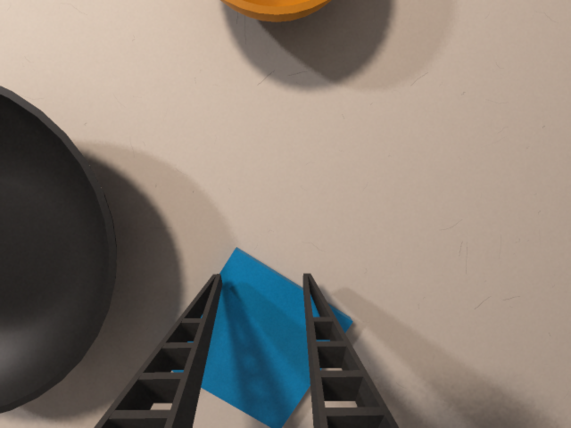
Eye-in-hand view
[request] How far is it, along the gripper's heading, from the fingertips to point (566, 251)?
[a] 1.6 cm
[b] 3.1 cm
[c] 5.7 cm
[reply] a
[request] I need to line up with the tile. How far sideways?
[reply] 0.2 cm left
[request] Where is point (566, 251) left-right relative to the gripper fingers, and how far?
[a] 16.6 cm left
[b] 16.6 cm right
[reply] b
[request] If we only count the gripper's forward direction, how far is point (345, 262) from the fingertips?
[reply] 1.2 cm
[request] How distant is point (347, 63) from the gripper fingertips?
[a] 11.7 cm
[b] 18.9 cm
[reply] a
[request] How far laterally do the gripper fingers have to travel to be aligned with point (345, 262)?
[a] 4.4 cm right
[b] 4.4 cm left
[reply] a
